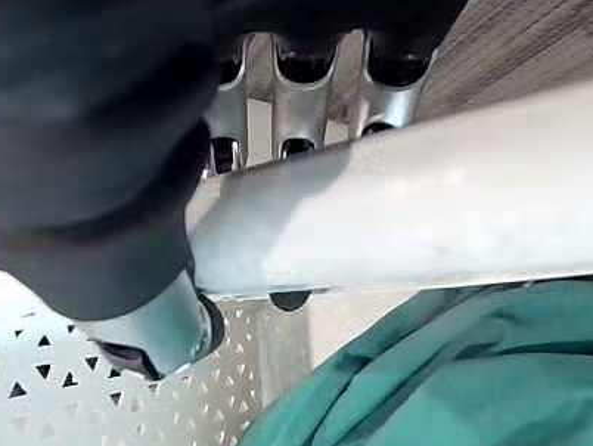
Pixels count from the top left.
teal cloth (x, y) ... 525,436
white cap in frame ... False.
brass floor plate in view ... False.
the spot at 306,225 depth value ... 0.089 m.
